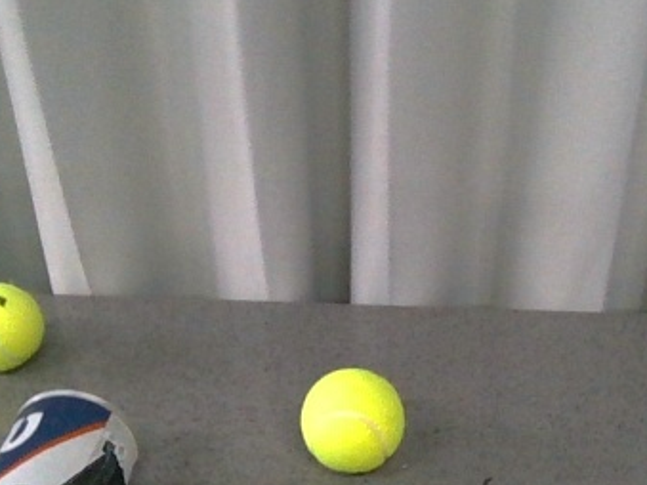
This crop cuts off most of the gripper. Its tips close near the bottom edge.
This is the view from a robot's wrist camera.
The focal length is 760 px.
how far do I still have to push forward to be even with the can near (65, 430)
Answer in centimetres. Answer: 26.0 cm
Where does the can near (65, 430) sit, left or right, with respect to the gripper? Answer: left
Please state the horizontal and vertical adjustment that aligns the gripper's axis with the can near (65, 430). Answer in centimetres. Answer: left 18.0 cm; down 20.3 cm
